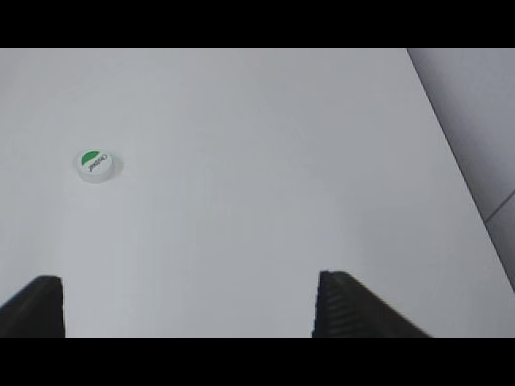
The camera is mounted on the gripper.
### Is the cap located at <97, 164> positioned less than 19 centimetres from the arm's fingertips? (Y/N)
N

